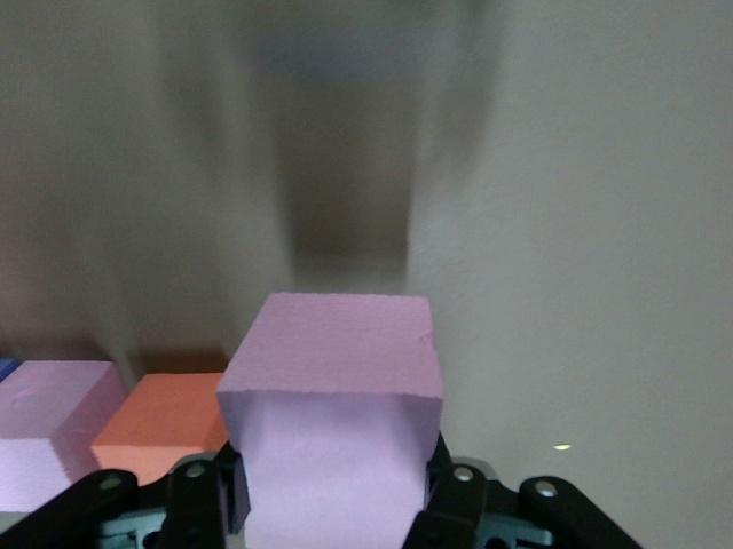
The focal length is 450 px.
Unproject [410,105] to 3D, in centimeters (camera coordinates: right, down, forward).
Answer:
(1.8, -7.9, 20.1)

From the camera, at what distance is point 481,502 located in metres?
0.10

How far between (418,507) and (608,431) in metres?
0.21

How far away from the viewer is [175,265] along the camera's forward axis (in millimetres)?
245

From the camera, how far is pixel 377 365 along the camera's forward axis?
0.12 m

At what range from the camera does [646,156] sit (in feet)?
0.67

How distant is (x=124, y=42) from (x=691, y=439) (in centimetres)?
39.0

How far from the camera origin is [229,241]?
9.31 inches

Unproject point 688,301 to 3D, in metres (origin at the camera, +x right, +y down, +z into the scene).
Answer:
(0.173, 0.012, 0.239)

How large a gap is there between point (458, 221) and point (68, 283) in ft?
0.73

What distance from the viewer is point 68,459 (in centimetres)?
24.0

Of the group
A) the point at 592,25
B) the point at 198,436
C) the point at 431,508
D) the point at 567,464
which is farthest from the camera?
the point at 567,464

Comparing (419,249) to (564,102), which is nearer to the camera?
(564,102)

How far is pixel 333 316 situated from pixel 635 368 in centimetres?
21.0

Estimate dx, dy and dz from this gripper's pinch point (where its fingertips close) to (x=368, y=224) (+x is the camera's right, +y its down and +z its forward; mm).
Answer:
(9, -90, 64)

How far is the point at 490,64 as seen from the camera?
19.1cm

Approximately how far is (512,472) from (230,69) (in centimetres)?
30.1

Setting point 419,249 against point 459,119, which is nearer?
point 459,119

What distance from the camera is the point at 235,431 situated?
0.391 feet

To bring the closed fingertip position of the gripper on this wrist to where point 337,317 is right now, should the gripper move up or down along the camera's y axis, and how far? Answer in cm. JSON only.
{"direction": "up", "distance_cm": 5.0}

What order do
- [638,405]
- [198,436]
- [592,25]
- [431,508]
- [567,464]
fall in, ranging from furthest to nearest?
[567,464] → [638,405] → [198,436] → [592,25] → [431,508]

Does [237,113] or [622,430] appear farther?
[622,430]

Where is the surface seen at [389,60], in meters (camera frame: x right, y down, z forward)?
(0.009, -0.096, 0.193)

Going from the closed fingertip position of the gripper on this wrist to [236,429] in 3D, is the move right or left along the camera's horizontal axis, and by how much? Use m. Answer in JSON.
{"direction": "left", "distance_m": 0.026}

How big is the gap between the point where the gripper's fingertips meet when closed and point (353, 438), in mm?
52

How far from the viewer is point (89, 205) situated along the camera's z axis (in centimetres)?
23.1

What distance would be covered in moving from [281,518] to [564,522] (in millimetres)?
79
